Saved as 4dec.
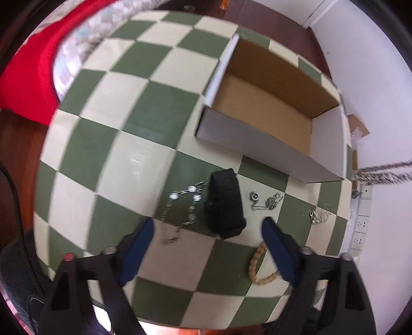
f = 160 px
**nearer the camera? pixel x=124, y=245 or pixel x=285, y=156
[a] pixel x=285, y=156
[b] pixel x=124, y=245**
b

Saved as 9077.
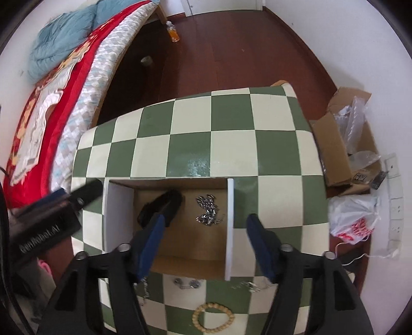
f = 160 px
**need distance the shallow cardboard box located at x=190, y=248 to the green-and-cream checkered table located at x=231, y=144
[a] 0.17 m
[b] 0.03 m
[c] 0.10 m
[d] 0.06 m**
a

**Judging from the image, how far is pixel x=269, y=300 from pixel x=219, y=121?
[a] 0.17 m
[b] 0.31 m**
b

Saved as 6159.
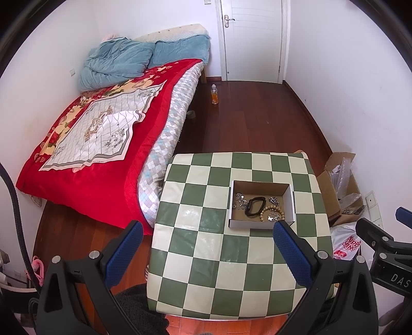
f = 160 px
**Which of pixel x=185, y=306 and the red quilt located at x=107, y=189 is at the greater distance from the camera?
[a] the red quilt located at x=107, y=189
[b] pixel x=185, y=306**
a

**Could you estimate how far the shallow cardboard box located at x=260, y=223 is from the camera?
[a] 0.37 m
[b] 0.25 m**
a

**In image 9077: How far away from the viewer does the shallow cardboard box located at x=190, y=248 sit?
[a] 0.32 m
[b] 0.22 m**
b

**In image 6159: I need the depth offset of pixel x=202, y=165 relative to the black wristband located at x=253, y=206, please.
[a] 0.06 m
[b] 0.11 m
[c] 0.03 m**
b

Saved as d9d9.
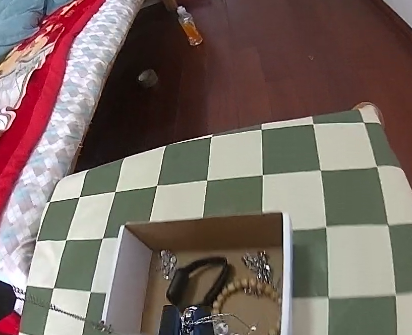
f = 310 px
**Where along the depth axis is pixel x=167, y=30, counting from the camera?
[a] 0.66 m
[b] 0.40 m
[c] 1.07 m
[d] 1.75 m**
d

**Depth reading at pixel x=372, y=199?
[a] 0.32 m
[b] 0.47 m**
a

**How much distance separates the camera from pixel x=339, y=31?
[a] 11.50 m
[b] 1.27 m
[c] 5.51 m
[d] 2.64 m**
b

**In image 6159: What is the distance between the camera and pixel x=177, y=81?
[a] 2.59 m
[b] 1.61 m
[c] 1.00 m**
c

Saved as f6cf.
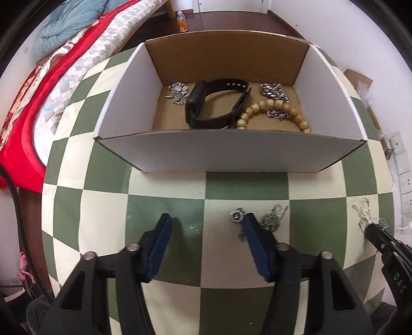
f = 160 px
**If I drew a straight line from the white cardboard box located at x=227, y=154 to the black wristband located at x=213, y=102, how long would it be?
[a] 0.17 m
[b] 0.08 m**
b

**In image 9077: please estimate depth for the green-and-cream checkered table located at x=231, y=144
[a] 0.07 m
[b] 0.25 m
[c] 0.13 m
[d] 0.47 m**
b

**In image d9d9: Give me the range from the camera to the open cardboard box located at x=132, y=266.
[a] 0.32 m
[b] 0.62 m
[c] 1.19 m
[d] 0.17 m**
a

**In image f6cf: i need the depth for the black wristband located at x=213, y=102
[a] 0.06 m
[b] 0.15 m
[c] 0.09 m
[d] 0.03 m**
b

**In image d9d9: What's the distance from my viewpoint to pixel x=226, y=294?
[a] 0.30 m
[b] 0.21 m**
a

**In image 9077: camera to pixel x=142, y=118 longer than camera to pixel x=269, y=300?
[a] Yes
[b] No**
a

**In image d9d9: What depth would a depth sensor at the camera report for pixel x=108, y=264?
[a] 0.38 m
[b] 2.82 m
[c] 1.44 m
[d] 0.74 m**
a

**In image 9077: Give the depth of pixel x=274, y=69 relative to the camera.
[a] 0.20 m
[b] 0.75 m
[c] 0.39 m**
b

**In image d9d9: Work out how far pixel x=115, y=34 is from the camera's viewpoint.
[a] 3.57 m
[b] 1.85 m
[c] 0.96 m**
c

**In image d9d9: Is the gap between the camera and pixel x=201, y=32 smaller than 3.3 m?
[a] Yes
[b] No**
a

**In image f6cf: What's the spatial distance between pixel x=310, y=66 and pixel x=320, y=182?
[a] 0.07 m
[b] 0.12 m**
b

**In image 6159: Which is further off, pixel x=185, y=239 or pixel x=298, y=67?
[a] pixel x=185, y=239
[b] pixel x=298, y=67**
b

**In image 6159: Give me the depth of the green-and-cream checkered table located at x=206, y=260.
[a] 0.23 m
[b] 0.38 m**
b

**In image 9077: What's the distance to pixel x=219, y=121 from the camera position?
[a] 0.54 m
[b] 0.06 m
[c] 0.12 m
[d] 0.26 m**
d

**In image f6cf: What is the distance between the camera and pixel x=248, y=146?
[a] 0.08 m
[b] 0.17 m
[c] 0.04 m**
a

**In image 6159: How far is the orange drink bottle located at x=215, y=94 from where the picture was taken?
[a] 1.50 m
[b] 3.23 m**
a

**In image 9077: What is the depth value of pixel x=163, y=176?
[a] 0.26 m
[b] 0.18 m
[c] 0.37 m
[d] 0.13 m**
a

